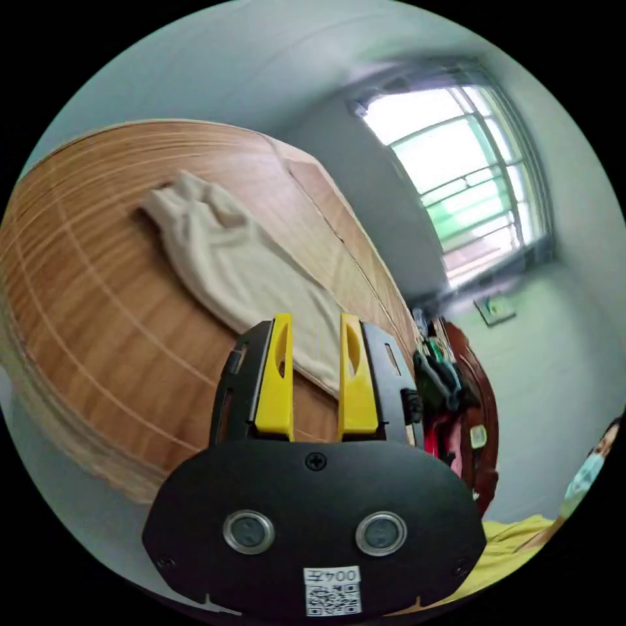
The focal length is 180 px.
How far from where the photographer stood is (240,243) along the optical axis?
274 mm

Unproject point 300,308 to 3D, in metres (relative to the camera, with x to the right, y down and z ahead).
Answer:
(-0.029, -0.022, 0.360)

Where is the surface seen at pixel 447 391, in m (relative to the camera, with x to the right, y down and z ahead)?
(0.899, 0.492, 1.009)

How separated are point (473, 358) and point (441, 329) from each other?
1.878 ft

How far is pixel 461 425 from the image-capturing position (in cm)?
100.5

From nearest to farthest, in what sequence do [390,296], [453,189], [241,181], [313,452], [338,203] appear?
[313,452] < [241,181] < [338,203] < [390,296] < [453,189]

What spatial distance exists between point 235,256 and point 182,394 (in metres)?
0.206

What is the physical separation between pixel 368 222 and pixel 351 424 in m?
2.260

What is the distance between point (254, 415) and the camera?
6.4cm

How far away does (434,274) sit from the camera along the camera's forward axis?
2252 millimetres

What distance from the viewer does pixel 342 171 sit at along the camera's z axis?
61.85 inches

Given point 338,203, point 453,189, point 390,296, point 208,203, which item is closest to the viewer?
point 208,203

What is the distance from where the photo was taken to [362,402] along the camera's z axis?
0.070 meters

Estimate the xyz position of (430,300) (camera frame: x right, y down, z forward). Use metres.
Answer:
(1.725, -0.272, 2.429)

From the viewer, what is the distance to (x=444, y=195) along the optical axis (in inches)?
63.92

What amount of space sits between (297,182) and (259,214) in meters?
0.382

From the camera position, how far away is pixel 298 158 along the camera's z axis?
0.756m

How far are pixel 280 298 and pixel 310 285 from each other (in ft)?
0.392

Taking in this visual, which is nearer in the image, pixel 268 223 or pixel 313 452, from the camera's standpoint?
pixel 313 452

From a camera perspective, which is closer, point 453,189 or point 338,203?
point 338,203

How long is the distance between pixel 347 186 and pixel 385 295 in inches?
55.20

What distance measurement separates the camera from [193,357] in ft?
0.593

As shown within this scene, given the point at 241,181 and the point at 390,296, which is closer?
the point at 241,181
